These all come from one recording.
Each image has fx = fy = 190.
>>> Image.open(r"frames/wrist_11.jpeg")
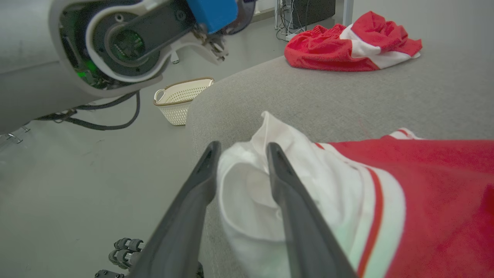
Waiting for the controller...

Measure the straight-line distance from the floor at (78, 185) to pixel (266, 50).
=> 142.9 centimetres.
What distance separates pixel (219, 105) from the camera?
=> 28.5 centimetres.
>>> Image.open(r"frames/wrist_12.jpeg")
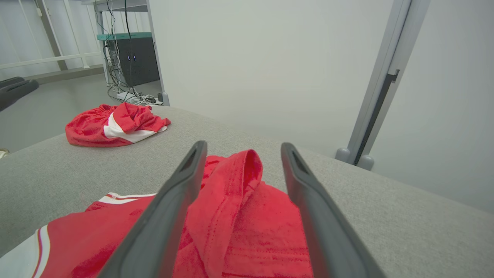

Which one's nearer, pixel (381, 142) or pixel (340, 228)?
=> Pixel (340, 228).
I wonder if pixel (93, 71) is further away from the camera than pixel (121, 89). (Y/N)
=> Y.
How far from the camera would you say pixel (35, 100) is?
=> 167.7 centimetres.
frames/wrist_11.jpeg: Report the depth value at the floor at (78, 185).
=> 77.5 centimetres.
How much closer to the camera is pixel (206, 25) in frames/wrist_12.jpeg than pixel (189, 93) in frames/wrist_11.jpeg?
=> 30.2 centimetres.
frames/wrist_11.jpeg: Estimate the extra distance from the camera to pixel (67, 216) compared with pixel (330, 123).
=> 47.5 centimetres.
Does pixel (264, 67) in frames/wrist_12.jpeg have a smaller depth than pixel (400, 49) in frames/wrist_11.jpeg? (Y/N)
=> N.
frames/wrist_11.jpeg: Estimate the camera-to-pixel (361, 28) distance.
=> 27.4 centimetres.
